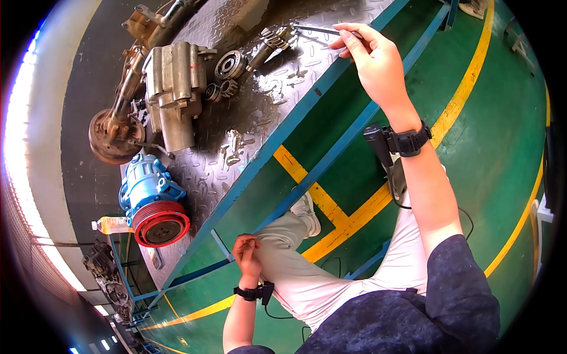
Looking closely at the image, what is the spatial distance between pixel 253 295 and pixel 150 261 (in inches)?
17.73

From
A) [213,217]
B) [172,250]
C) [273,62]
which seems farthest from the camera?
[172,250]

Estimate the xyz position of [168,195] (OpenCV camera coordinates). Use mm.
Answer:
(-233, 56, 317)

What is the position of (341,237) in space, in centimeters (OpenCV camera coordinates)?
(31.3, 36.5, 86.5)

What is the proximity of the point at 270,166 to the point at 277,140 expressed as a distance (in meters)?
0.831

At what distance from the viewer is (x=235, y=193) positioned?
1.012ft

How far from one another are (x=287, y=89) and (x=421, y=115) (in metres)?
0.857

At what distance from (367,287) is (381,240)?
1.525 ft

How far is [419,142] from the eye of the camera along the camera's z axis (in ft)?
0.598

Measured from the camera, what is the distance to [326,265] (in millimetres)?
878

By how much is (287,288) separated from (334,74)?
19.94 inches

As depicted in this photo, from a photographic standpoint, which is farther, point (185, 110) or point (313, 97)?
point (185, 110)

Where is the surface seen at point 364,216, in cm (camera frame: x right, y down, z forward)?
(41.5, 24.5, 82.2)

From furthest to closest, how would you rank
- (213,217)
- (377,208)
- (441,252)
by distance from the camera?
(377,208) > (213,217) > (441,252)

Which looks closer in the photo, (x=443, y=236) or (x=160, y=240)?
(x=443, y=236)

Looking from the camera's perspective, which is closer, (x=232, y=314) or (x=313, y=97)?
(x=313, y=97)

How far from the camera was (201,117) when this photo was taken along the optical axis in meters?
0.354

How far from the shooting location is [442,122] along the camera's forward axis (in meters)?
0.643

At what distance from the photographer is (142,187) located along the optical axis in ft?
0.947

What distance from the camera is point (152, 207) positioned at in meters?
0.260

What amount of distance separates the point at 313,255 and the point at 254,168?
2.701ft

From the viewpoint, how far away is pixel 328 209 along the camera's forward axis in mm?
913

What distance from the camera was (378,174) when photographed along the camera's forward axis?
2.566ft
